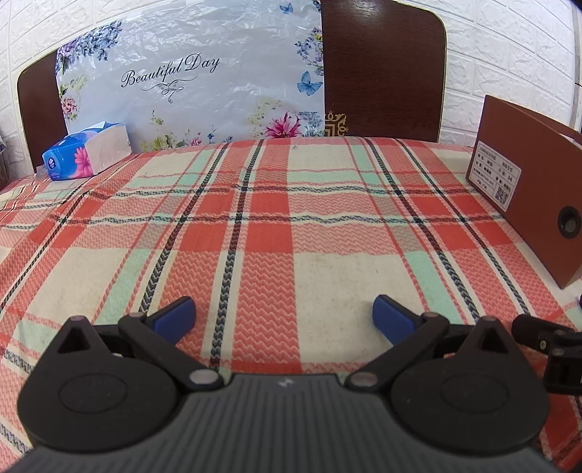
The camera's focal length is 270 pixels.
Between the point at x=201, y=297 and the desk at x=269, y=225, what's closest to the camera?
The point at x=201, y=297.
how far away is the floral plastic bag at x=189, y=83 from the camera in this shot
Give it in cm. No need to be exact.
36 cm.
what is distance between the desk at x=269, y=225 and the floral plastic bag at x=189, y=83
Give it in cm. No need to be exact.
30 cm.
Camera distance of the blue tissue pack at x=85, y=154? Give it in cm. No need to be exact.
31 cm.
What depth would a depth sensor at the camera report for the point at x=62, y=345? Give it in cm. No need to be exact.
6 cm.
Which is the more distant of the point at x=171, y=148 and the point at x=182, y=27?
The point at x=171, y=148.
Figure out whether the point at x=222, y=397 or the point at x=206, y=309 is nearer the camera.
The point at x=222, y=397.
Say how far the point at x=171, y=148 is from the blue tissue pack at x=85, y=154. Give it in cm. No need to be exact.
15 cm.
